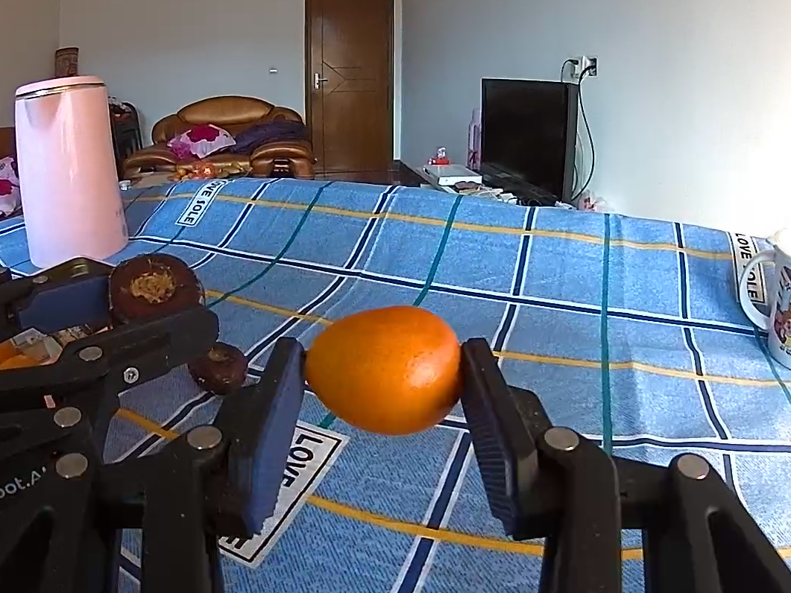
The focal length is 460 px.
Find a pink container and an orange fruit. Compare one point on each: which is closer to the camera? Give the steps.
Pink container: at (72, 204), depth ≈ 43.7 cm
Orange fruit: at (382, 369), depth ≈ 10.1 cm
Comparison: 10.1 < 43.7
Closer to the camera: orange fruit
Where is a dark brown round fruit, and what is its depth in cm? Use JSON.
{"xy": [221, 369], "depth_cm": 26.1}
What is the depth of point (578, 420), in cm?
23.3
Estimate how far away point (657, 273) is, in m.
0.359
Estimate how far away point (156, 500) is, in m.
0.055
